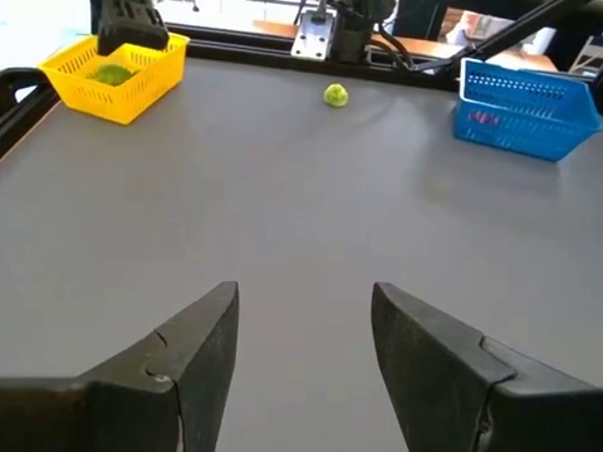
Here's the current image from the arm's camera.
1. How far back from the lens is the spot at pixel (207, 148)? Report lengths in cm.
45.0 cm.
2. Which one is closer to the lens, the spot at pixel (211, 283) or the spot at pixel (333, 201), in this image?
The spot at pixel (211, 283).
3. What's the as-the-crow-flies distance from the spot at pixel (249, 183) to the spot at pixel (207, 148)? Report lengths in cm.
7.4 cm.
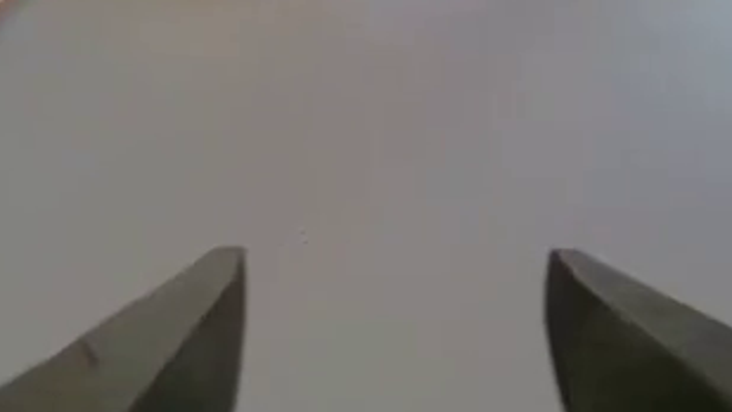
4. How far back from the lens is the spot at pixel (69, 107)? Report lengths in cm.
36.9 cm.
5. Which one is closer to the lens, the spot at pixel (354, 216) or the spot at pixel (655, 311), in this image?
The spot at pixel (655, 311).
6. What's the as-the-crow-flies distance from the spot at pixel (5, 346) to the spot at pixel (69, 107)? Report lengths in cm.
12.9 cm.
